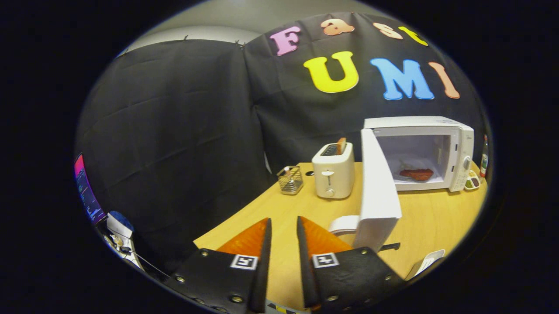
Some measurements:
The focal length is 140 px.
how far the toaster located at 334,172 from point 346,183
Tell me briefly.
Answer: Around 5.6 centimetres.
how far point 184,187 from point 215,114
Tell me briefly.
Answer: Around 51.0 centimetres.
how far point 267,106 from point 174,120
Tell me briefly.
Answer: Around 60.3 centimetres.
